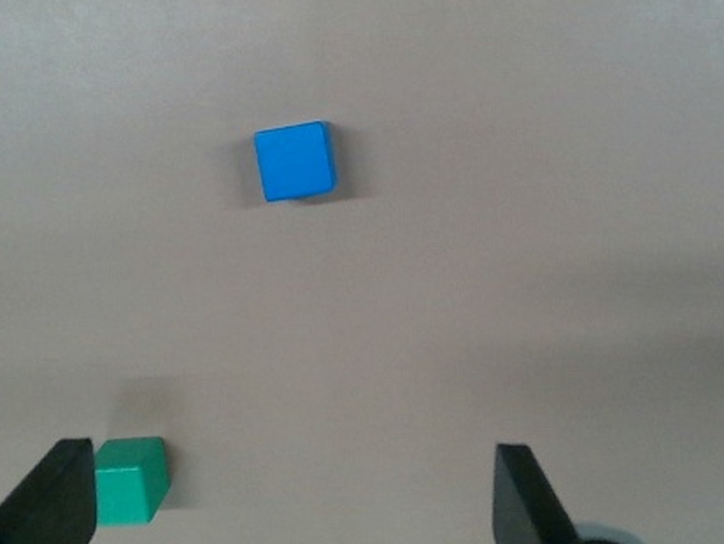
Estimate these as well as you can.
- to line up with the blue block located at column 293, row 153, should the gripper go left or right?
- left
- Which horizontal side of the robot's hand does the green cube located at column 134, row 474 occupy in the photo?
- left
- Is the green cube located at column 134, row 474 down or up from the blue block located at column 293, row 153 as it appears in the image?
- down
